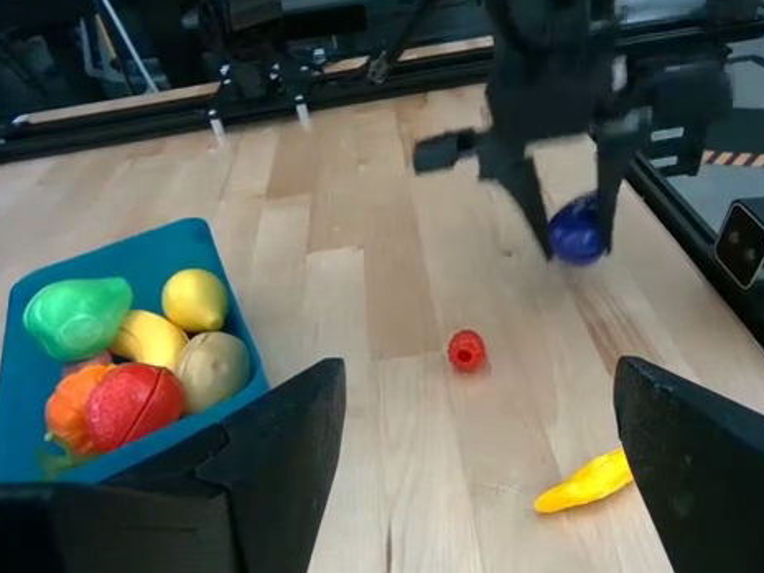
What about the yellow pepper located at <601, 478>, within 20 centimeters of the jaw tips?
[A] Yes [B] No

[A] Yes

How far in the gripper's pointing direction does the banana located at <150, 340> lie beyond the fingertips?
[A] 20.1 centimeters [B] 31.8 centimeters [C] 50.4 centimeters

[A] 20.1 centimeters

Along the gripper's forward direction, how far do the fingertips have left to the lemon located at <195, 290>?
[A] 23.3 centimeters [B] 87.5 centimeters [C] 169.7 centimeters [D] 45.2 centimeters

[A] 23.3 centimeters

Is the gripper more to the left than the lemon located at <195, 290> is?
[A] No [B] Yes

[A] No

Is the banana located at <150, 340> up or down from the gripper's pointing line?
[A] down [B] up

[A] down

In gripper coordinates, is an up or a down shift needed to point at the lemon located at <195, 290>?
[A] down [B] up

[A] down

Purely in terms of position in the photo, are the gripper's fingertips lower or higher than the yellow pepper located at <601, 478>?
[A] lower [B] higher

[B] higher

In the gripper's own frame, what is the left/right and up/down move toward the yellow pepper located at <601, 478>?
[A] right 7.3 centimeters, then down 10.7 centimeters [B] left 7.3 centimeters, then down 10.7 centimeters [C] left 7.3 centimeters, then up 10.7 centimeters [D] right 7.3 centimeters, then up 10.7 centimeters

[A] right 7.3 centimeters, then down 10.7 centimeters

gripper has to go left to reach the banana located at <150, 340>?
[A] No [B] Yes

[B] Yes

